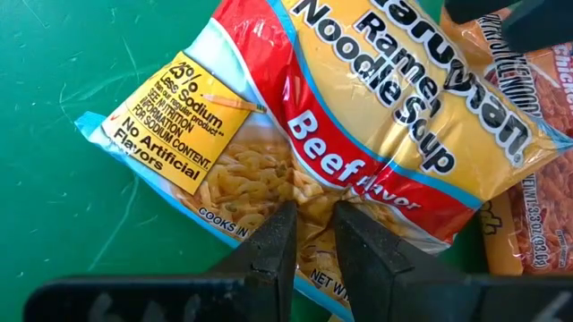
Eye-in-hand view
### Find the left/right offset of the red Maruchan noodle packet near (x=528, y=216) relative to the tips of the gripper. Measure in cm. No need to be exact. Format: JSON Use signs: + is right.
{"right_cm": 9}

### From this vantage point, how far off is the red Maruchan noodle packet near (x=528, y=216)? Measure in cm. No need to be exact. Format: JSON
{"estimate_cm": 12}

